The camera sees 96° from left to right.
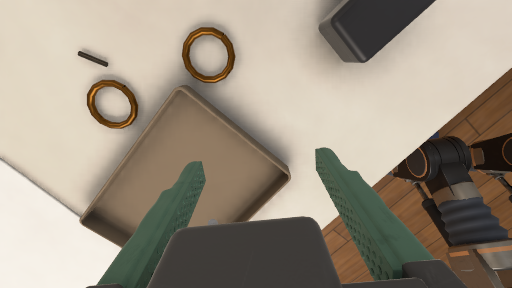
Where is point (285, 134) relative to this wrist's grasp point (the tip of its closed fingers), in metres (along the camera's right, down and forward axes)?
(0.033, -0.027, 0.106)

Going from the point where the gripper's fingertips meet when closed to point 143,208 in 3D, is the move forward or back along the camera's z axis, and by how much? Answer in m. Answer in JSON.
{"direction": "forward", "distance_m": 0.137}

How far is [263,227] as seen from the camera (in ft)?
0.15

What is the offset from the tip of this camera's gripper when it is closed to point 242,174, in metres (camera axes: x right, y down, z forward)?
(-0.019, 0.023, 0.121)

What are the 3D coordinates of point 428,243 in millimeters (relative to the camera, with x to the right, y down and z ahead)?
(945, 545, 1270)

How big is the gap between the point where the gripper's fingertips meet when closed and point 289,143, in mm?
118

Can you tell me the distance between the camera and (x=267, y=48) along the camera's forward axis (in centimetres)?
24.2

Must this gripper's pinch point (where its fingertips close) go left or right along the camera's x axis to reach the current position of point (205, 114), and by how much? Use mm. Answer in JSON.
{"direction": "left", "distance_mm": 59}

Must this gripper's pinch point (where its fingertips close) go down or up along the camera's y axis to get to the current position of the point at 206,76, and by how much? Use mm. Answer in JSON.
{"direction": "up", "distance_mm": 87}

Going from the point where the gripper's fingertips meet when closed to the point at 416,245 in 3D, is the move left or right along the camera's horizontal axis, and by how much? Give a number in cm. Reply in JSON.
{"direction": "right", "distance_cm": 5.0}

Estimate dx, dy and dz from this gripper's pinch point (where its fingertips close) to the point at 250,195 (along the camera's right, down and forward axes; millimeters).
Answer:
(-9, 51, 131)

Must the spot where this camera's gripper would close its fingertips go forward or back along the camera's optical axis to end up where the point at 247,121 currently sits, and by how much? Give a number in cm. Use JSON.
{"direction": "forward", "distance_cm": 10.1}

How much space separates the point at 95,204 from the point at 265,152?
22.5 cm

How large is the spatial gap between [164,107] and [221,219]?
0.538ft

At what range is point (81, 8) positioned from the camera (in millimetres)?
229

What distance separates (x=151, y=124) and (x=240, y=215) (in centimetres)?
16.0

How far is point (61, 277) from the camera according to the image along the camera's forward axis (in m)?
0.34

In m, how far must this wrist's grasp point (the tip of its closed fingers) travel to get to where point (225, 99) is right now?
0.12

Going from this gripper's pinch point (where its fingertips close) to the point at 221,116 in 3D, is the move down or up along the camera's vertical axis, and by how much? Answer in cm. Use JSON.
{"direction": "up", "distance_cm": 4.5}

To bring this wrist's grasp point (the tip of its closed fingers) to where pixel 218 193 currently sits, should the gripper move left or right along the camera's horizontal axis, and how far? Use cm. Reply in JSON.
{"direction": "left", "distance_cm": 5.0}
